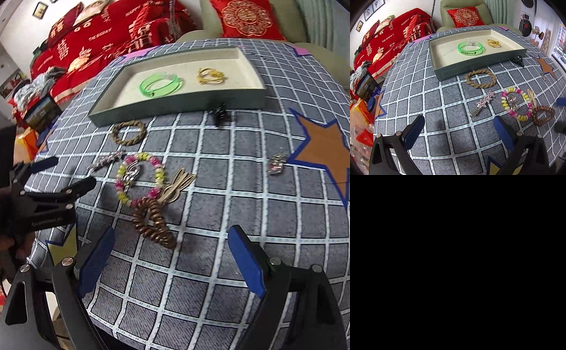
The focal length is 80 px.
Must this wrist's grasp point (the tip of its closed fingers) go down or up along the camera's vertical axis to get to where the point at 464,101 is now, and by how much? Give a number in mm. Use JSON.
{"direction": "up", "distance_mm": 19}

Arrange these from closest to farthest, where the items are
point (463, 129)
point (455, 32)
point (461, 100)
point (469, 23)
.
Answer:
point (463, 129)
point (461, 100)
point (455, 32)
point (469, 23)

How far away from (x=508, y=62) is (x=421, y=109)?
24.0cm

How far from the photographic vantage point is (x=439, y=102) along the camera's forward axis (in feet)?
0.49

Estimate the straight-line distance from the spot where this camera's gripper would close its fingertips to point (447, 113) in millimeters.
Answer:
19

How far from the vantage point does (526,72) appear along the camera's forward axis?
161 millimetres

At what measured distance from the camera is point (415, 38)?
659mm

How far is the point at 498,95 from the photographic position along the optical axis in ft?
0.46

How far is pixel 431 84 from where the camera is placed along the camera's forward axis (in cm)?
17.3

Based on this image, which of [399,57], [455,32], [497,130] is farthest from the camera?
[455,32]

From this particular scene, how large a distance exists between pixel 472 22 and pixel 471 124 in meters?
1.12

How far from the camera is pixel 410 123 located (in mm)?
130

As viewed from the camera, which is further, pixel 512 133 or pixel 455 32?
pixel 455 32

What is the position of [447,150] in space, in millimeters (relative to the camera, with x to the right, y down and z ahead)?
(-18, 87, 101)

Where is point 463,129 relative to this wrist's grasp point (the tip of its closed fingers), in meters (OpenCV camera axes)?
(0.006, 0.022, -0.013)

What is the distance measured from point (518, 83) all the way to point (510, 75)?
0.03 meters

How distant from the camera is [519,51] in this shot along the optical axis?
171mm

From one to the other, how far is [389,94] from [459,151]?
0.23 metres

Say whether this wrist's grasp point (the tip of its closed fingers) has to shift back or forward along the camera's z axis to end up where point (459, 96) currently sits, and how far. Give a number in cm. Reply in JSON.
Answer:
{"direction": "forward", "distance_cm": 1.9}

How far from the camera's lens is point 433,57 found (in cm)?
21.9

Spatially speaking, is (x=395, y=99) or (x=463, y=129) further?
(x=395, y=99)

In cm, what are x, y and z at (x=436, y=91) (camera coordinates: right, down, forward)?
(-4.4, -0.2, 16.2)

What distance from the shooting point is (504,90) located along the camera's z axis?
14.0 cm

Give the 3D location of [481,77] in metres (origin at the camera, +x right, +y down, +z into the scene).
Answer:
(0.046, -0.029, 0.166)

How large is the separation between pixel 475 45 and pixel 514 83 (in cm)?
17.2

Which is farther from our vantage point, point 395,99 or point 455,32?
point 455,32

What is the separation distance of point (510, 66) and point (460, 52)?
13.8 centimetres
